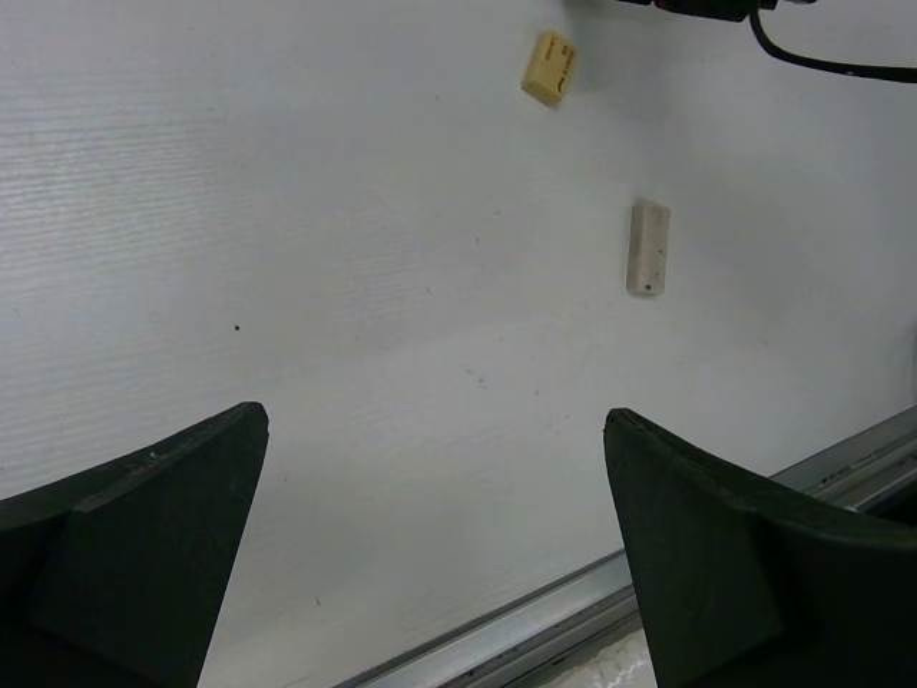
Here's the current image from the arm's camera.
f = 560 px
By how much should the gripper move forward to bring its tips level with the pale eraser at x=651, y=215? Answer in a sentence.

Along the gripper's pointing direction, the pale eraser at x=651, y=215 lies ahead of the fingertips by 7.6 inches.

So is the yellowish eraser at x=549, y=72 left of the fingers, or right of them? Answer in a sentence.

Aligning the TCP with the yellowish eraser at x=549, y=72 requires a shift to the right.

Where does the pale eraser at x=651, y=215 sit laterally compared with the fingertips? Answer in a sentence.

The left/right displacement of the pale eraser at x=651, y=215 relative to the tool tip is 4.8 inches right.

